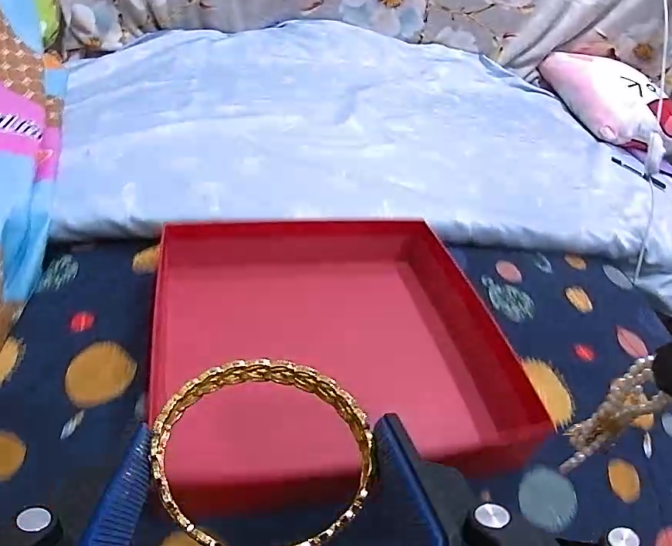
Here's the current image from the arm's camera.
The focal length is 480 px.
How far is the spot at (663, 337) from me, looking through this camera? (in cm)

The depth is 45.6 cm.

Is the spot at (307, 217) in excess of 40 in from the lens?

nope

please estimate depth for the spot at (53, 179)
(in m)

It's roughly 0.428 m from the lens.

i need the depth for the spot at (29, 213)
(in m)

Close to 0.375 m.

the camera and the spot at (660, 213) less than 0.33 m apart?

nope

